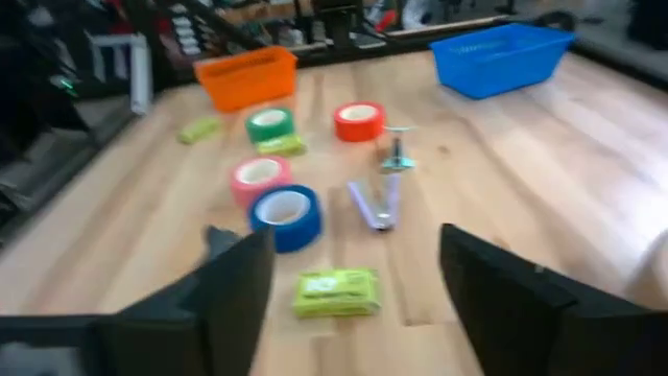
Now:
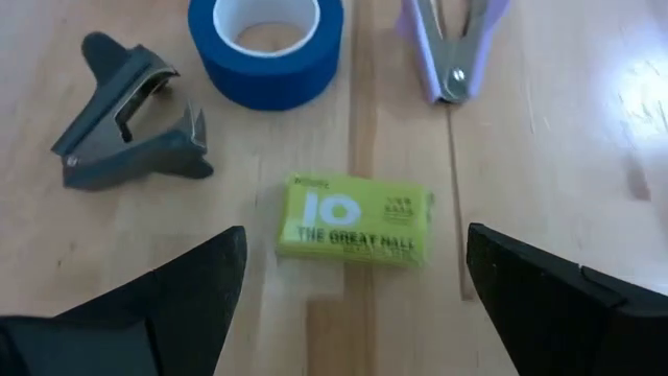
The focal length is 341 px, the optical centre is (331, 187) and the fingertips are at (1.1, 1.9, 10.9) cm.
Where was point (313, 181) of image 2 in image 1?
[312, 274]
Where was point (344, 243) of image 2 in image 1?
[328, 298]
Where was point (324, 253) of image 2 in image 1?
[319, 308]
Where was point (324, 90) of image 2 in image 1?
[315, 236]
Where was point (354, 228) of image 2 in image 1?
[333, 290]
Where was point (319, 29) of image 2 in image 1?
[308, 208]
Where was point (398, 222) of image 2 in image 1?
[355, 283]
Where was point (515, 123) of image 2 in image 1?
[422, 234]
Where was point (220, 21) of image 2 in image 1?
[262, 213]
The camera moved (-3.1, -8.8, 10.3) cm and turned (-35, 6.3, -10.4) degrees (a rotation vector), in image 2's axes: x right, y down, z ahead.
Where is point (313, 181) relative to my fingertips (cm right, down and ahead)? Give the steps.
In image 1: (312, 274)
Lens distortion: small
Corrected for the turn = (312, 274) rotated by (35, -6.3, 10.4) degrees = (275, 50)
Parallax in y = 50 - 181 = -131 px
Pixels from centre = 50 - 187 = -137 px
Depth = (focal length × move down - pixels from centre × move ahead) / parallax = (341 × (-8.8) - (-137) × 10.3) / (-131) = (-3000.8 - (-1411.1)) / (-131) = -1589.7 / (-131) = 12.1 cm
Right of the camera = (x - centre x) × depth / focal length = (313 - 331) × 12.1 / 341 = -0.6 cm
Down from the camera = (y - centre y) × depth / focal length = (181 - 187) × 12.1 / 341 = -0.2 cm
Offset = (right, down, depth) - fingertips = (-0.6, -0.2, 12.1) - (1.1, 1.9, 10.9) = (-1.7, -2.1, 1.2) cm
Between the fingers? no
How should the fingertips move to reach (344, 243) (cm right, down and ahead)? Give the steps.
In image 1: (328, 298)
Lens distortion: small
Corrected for the turn = (328, 298) rotated by (35, -6.3, 10.4) degrees = (289, 78)
Parallax in y = 78 - 243 = -165 px
Pixels from centre = 78 - 187 = -109 px
Depth = (focal length × move down - pixels from centre × move ahead) / parallax = (341 × (-8.8) - (-109) × 10.3) / (-165) = (-3000.8 - (-1122.7)) / (-165) = -1878.1 / (-165) = 11.4 cm
Right of the camera = (x - centre x) × depth / focal length = (344 - 331) × 11.4 / 341 = 0.4 cm
Down from the camera = (y - centre y) × depth / focal length = (243 - 187) × 11.4 / 341 = 1.9 cm
Offset = (right, down, depth) - fingertips = (0.4, 1.9, 11.4) - (1.1, 1.9, 10.9) = (-0.7, 0.0, 0.5) cm
Between the fingers? yes
